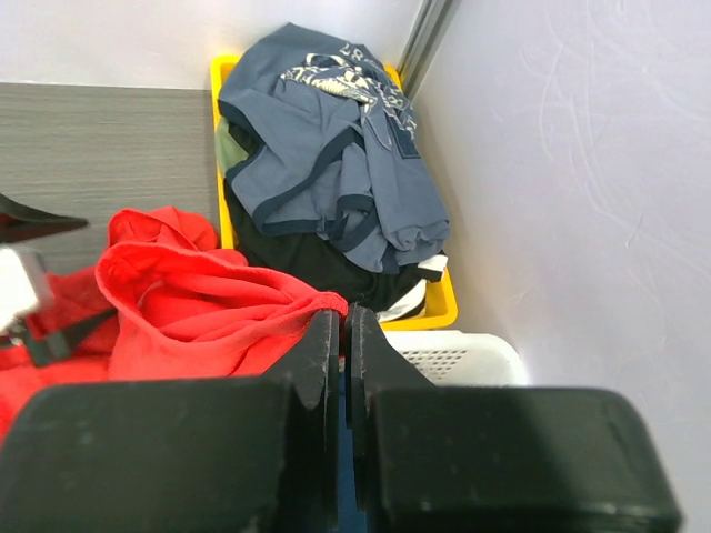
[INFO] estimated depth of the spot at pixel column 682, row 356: 27.4 centimetres.
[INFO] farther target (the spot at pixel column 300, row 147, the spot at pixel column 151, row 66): The spot at pixel column 151, row 66.
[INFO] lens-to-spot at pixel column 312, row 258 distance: 43.8 centimetres.
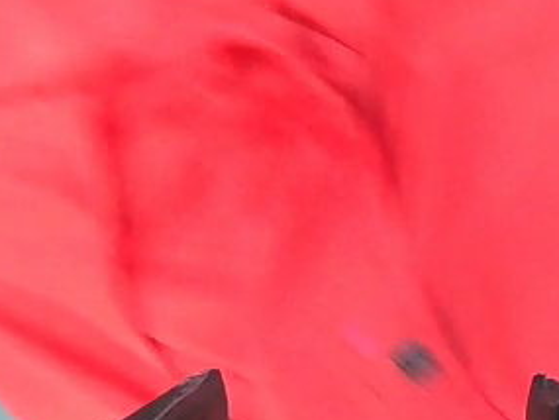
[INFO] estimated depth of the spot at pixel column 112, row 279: 37.5 centimetres.
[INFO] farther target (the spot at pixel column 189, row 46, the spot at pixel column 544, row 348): The spot at pixel column 189, row 46.
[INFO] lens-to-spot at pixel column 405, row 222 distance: 33.2 centimetres.
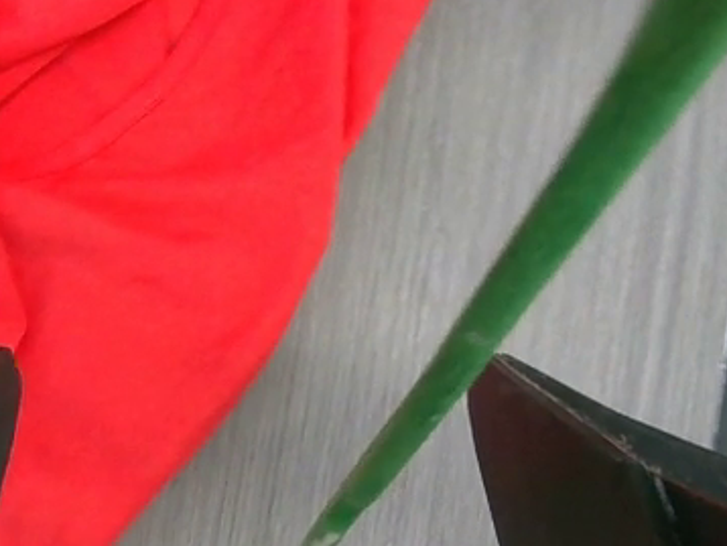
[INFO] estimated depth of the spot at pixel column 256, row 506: 30.1 centimetres.
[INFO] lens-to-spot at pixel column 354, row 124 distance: 30.4 centimetres.
